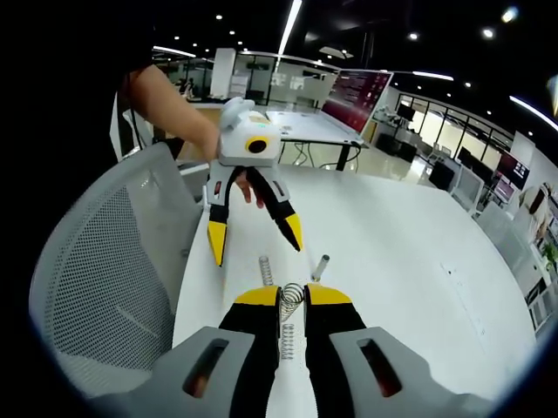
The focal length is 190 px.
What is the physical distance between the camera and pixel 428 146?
3.996 meters

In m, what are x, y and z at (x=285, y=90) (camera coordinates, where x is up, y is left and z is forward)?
(3.380, 0.031, 4.658)

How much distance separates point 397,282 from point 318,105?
5.603m

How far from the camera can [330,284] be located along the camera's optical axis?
27.8 centimetres

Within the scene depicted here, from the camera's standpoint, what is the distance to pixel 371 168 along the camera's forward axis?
10.041 ft

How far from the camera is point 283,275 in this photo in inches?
11.11

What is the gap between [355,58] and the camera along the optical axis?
3840 mm

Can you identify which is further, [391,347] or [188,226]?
[188,226]

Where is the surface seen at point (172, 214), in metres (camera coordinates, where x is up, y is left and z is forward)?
(-0.015, 0.197, 0.275)

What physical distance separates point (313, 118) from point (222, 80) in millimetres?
5333

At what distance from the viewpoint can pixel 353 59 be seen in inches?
152.87

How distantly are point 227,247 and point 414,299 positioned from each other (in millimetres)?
366

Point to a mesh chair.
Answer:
(114,262)

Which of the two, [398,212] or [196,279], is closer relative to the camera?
[196,279]

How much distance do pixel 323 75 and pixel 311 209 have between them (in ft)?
18.393

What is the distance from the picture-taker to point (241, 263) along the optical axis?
0.286 meters

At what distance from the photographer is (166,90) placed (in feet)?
0.717
